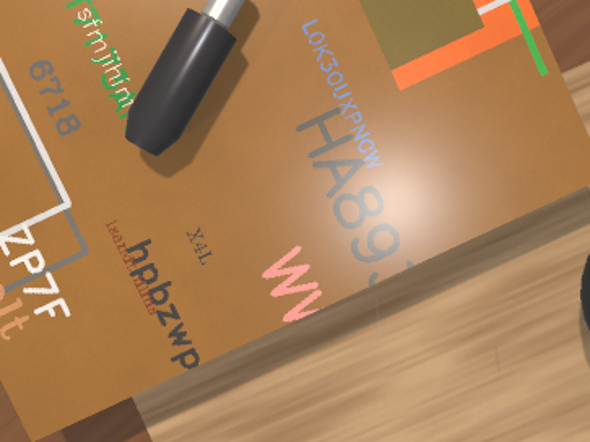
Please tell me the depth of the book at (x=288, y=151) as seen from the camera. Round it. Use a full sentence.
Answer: The book at (x=288, y=151) has a depth from the camera of 19 cm.
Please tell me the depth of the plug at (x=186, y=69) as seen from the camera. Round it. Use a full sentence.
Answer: The plug at (x=186, y=69) has a depth from the camera of 18 cm.
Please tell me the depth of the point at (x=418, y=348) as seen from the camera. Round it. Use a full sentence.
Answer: The point at (x=418, y=348) has a depth from the camera of 22 cm.
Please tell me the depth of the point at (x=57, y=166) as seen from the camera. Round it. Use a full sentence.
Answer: The point at (x=57, y=166) has a depth from the camera of 20 cm.
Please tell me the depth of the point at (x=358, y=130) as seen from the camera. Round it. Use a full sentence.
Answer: The point at (x=358, y=130) has a depth from the camera of 19 cm.
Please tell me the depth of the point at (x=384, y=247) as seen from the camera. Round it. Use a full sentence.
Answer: The point at (x=384, y=247) has a depth from the camera of 19 cm.
